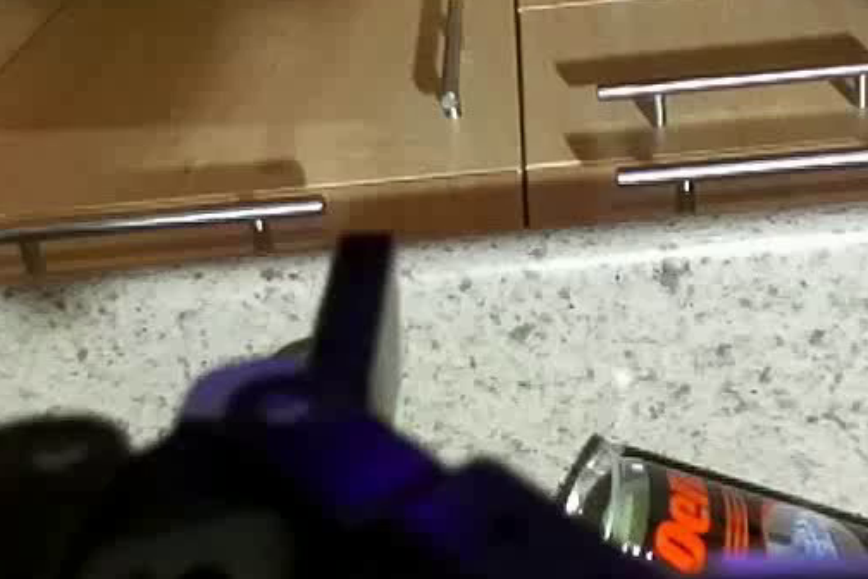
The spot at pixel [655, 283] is 0.0 cm above the countertop.
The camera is 53.8 cm above the countertop.
